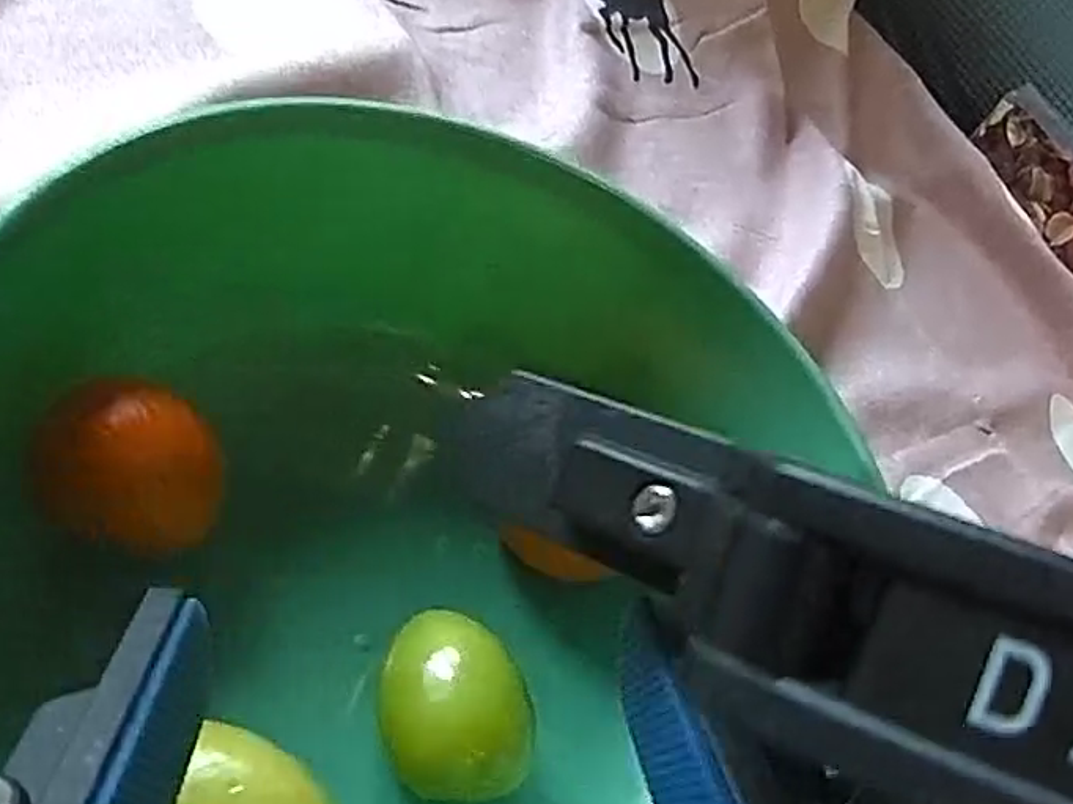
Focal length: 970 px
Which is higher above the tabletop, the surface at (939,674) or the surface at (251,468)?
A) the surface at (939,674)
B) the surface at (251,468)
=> A) the surface at (939,674)
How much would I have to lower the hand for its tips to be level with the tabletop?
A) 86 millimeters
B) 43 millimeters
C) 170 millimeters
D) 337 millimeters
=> A) 86 millimeters
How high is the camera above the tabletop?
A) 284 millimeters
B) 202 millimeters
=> B) 202 millimeters
